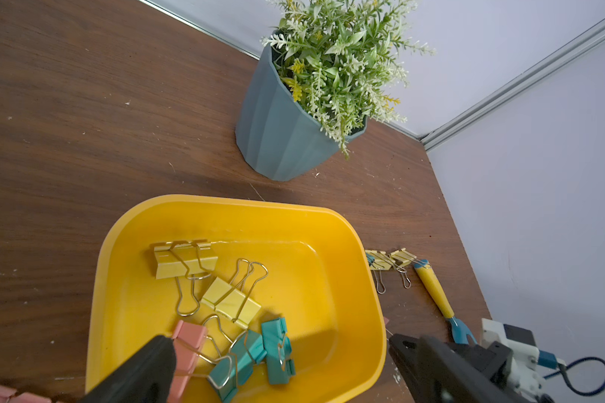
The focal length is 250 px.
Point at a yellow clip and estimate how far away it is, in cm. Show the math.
Location: (172, 266)
Endpoints: (184, 241), (187, 276)
Size in the image = √((187 - 184)² + (276 - 241)²) = 35 px
Real size ≈ 3.1 cm
Distance from the camera = focal length × real size / size in the image = 250 × 3.1 / 35 = 22.1 cm
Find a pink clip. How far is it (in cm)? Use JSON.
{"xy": [190, 333], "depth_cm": 20.7}
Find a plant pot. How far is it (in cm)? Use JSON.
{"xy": [285, 144], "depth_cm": 27.1}
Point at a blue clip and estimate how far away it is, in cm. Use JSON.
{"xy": [277, 344], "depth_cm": 23.9}
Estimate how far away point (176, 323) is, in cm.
21.6
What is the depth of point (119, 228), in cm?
16.5
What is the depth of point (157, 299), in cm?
21.5
